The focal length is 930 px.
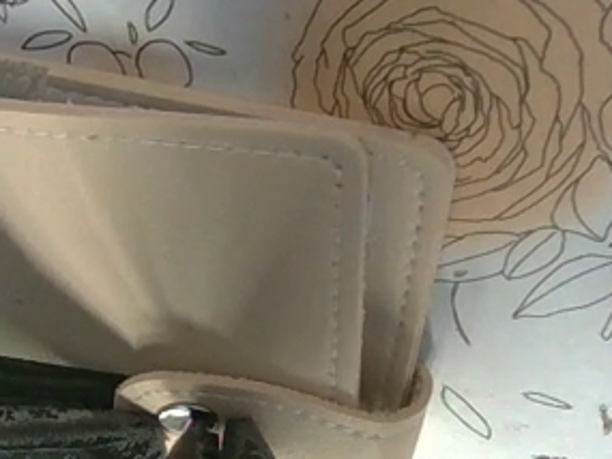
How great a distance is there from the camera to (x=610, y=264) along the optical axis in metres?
0.13

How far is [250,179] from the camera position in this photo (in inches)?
4.62

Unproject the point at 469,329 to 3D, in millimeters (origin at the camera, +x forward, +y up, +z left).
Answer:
(141, -15, -24)

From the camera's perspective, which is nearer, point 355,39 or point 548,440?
point 355,39

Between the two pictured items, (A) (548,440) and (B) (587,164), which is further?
(A) (548,440)

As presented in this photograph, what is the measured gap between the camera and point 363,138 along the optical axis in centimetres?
11.8

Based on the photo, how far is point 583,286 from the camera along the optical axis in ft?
0.43

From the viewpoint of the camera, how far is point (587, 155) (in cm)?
11.8

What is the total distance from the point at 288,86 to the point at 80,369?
0.180 feet

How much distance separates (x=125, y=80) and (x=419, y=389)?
64 millimetres

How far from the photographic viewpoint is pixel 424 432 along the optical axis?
0.16m

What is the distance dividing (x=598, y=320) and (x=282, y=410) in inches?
1.85

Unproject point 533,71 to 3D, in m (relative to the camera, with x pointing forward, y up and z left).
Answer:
(0.114, 0.018, -0.026)

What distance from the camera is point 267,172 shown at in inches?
4.58

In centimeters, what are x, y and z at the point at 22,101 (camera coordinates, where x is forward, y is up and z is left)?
(13.0, 1.8, 4.0)

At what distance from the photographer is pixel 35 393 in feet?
0.44

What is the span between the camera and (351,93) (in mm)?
123

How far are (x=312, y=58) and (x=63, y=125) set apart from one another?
0.108 ft

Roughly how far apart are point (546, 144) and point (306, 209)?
1.21 inches

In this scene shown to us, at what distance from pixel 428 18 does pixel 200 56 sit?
3.1 centimetres
